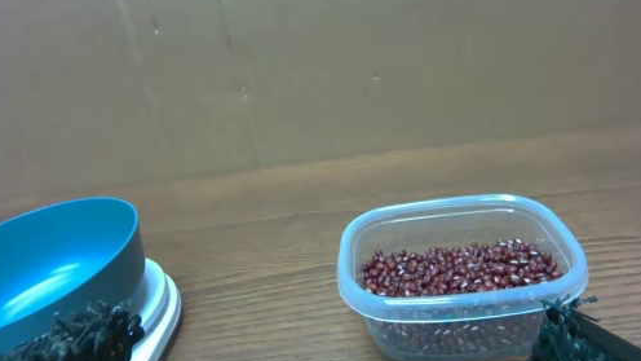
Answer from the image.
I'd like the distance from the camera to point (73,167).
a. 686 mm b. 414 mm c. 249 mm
a
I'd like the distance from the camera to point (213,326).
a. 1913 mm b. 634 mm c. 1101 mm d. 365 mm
d
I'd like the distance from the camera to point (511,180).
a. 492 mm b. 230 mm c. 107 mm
a
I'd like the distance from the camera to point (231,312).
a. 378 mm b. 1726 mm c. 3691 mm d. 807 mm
a
